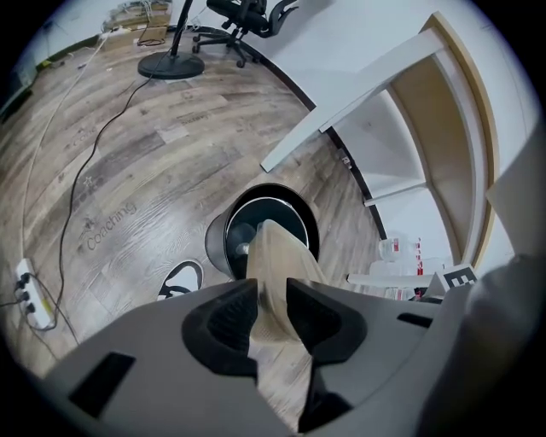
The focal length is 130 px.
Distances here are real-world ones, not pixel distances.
The estimated distance from the spot at column 251, row 154 to the spot at column 381, row 160 is 141.8 centimetres.
Between the spot at column 251, row 154 and the spot at column 193, row 160, the one lying at greater depth is the spot at column 251, row 154.
The spot at column 207, row 245 sits 39.9 centimetres from the camera.
Measured from the camera, the spot at column 242, row 257 is 44.1 centimetres away.
Between the spot at column 205, row 105 and the spot at column 340, row 165, the one that lies farther from the camera is the spot at column 340, row 165.
